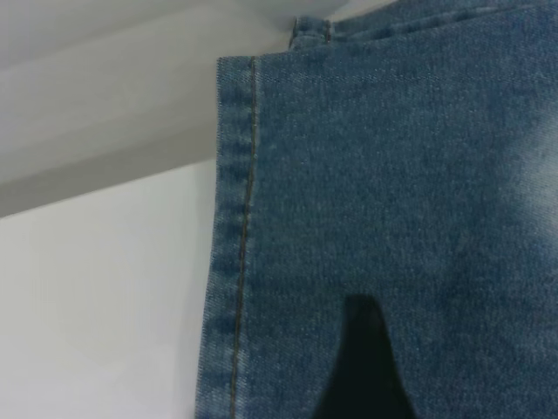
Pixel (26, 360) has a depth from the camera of 10 inches.
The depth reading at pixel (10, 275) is 10 inches.
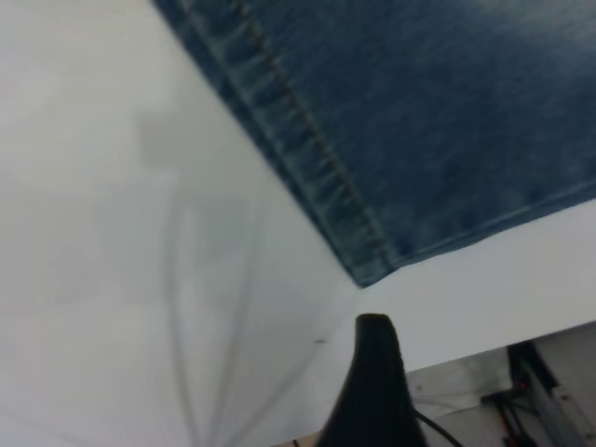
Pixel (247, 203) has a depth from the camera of 11 inches.
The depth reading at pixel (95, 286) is 12 inches.
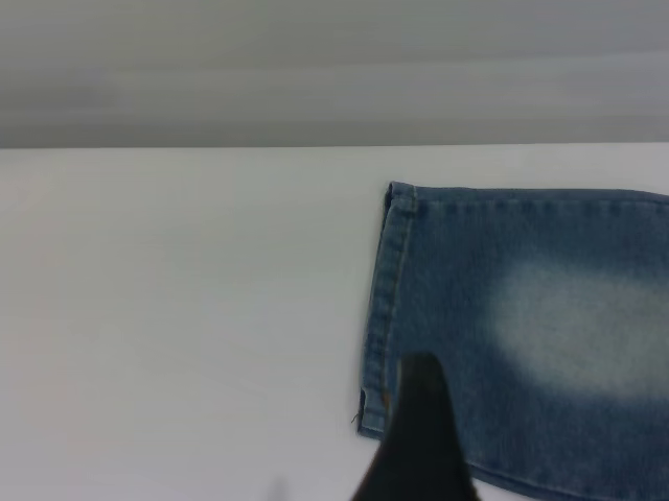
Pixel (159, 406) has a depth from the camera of 16 inches.
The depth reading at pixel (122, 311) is 18 inches.
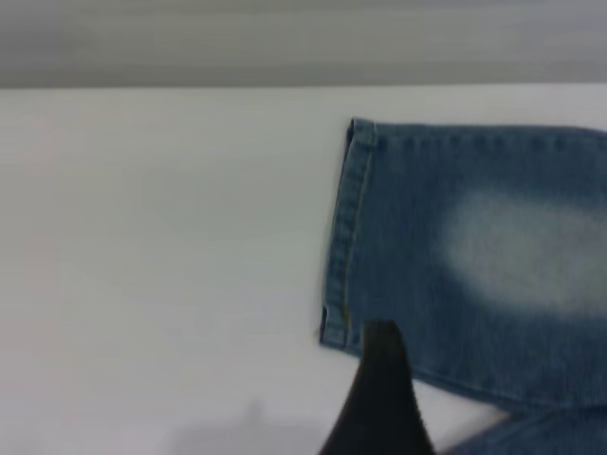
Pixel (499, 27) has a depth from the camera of 21 inches.
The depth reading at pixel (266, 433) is 15 inches.
